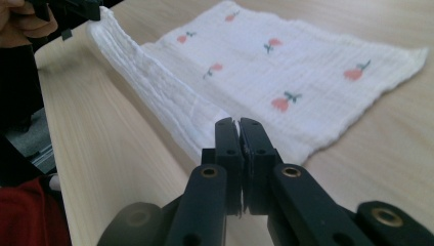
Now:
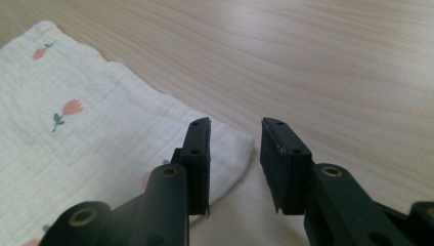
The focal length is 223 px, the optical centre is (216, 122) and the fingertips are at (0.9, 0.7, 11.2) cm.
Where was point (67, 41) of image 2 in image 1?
[248, 11]
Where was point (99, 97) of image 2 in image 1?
[292, 37]
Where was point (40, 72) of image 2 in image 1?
[236, 27]
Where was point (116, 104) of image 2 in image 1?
[306, 40]
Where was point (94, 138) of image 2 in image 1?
[299, 56]
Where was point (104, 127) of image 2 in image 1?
[304, 51]
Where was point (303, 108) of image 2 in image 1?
out of view
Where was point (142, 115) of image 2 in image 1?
[330, 45]
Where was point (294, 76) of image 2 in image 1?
out of view
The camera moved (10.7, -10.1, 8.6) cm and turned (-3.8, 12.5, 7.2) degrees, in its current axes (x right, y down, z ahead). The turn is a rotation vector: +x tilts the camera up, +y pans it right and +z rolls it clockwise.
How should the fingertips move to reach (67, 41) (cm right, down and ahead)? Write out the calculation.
In image 1: (248, 11)
Lens distortion: small
Without the rotation = (248, 11) rotated by (3.8, -12.5, -7.2) degrees = (184, -8)
Shift in x = 184 - 67 = 117 px
Pixels from centre = 184 - 216 = -32 px
Depth = (focal length · move right - pixels from centre · move ahead) / shift = (223 · 10.7 - (-32) · 8.6) / 117 = (2386.1 - (-275.2)) / 117 = 2661.3 / 117 = 22.7 cm
Right of the camera ≈ -15.4 cm
Down from the camera ≈ -8.3 cm
Offset = (right, down, depth) - fingertips = (-15.4, -8.3, 22.7) - (0.9, 0.7, 11.2) = (-16.3, -9.0, 11.5) cm
Would the fingertips close on that exact spot? no
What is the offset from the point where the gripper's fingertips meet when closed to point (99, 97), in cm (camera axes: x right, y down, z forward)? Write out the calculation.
In image 1: (292, 37)
Lens distortion: small
Without the rotation = (292, 37) rotated by (3.8, -12.5, -7.2) degrees = (230, 18)
Shift in x = 230 - 99 = 131 px
Pixels from centre = 230 - 216 = 14 px
Depth = (focal length · move right - pixels from centre · move ahead) / shift = (223 · 10.7 - 14 · 8.6) / 131 = (2386.1 - 120.4) / 131 = 2265.7 / 131 = 17.3 cm
Right of the camera = (x - centre x) · depth / focal length = (99 - 216) · 17.3 / 223 = -9.1 cm
Down from the camera = (y - centre y) · depth / focal length = (97 - 122) · 17.3 / 223 = -1.9 cm
Offset = (right, down, depth) - fingertips = (-9.1, -1.9, 17.3) - (0.9, 0.7, 11.2) = (-10.0, -2.6, 6.1) cm
Would the fingertips close on that exact spot? no
